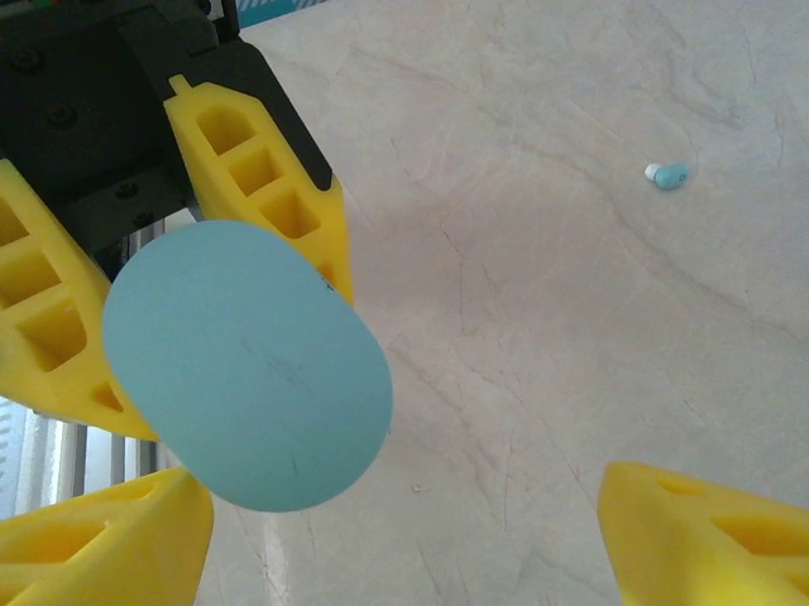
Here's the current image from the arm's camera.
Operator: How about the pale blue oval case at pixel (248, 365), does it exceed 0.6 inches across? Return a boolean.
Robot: true
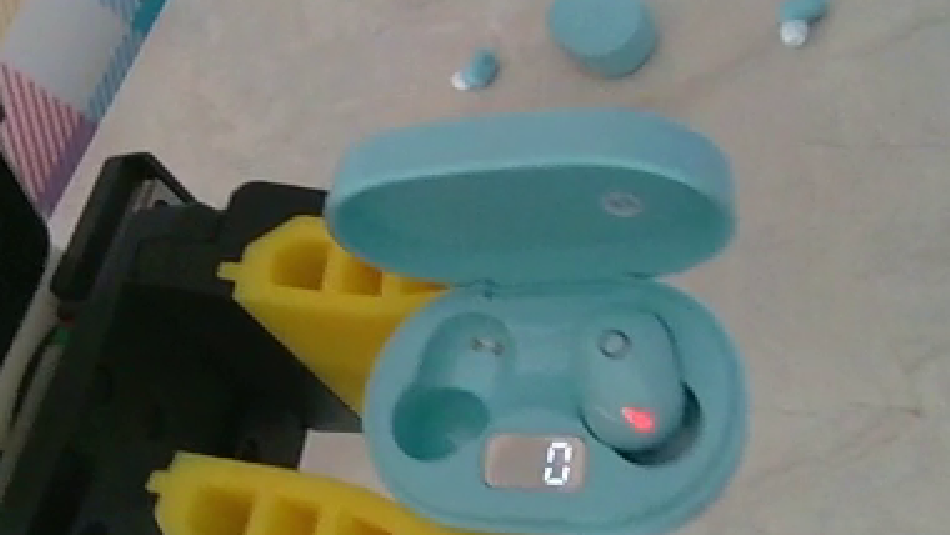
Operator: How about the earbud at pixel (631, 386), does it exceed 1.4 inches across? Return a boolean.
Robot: false
